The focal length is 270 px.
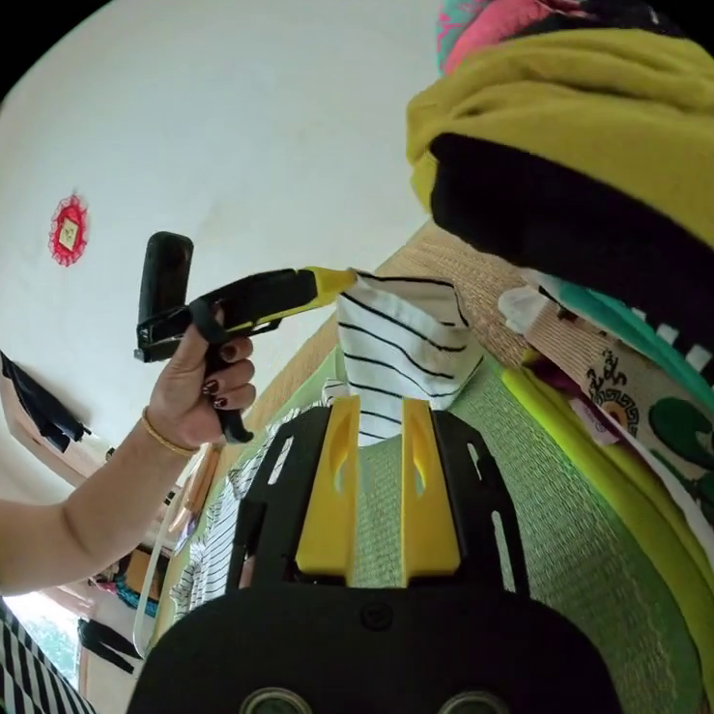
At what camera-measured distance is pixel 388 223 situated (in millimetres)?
1002

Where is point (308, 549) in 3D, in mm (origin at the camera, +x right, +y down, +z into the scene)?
(-13, 47, 55)

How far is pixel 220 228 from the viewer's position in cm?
95.0

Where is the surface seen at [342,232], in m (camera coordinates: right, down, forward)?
(-0.061, -0.483, 1.005)

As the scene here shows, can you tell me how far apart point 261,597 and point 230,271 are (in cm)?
117.8

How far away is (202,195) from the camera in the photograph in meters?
0.881

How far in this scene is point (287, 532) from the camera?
59 millimetres

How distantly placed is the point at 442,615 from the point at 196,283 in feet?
4.163

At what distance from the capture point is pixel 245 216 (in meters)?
0.943

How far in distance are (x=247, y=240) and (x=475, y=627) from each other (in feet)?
3.849

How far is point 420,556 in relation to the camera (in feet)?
0.172

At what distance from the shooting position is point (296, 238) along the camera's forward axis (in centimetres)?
100.0

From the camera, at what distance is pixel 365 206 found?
3.174ft

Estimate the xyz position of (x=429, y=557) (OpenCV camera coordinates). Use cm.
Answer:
(1.7, 4.8, 5.2)

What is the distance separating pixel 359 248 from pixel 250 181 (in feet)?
1.642

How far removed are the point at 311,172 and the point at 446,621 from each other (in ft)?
3.778

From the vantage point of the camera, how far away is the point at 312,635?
3.2 centimetres

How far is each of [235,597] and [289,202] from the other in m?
1.125
